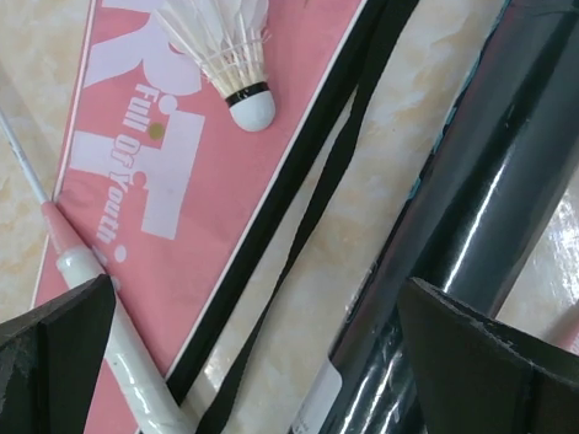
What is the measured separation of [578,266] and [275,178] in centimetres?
17.1

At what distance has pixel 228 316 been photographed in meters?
0.312

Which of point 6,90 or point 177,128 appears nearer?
point 177,128

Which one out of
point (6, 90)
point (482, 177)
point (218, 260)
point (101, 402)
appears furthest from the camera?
point (6, 90)

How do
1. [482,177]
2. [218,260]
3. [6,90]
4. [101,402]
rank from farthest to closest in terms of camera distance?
1. [6,90]
2. [101,402]
3. [218,260]
4. [482,177]

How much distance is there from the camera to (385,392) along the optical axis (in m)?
0.222

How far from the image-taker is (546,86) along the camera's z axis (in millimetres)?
209

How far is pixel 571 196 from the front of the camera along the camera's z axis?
0.853 feet

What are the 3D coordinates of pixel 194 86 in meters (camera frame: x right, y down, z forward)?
(-0.061, -0.084, 0.309)

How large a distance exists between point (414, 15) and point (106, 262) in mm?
253

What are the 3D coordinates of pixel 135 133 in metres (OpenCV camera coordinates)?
(-0.103, -0.056, 0.319)

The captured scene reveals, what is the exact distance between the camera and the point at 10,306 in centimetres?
36.8

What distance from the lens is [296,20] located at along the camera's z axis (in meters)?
0.290

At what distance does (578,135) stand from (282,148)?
15.1 centimetres

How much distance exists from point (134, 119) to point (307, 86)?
0.121m

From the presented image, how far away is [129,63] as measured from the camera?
324mm

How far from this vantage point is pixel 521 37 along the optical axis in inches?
8.52

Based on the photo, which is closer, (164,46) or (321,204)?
(321,204)

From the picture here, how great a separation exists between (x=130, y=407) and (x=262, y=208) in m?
0.152

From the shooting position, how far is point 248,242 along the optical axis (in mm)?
298

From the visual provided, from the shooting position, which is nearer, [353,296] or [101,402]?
[353,296]

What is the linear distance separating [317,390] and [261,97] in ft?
0.532

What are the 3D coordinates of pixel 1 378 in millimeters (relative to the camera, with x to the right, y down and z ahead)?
(-51, 29, 82)
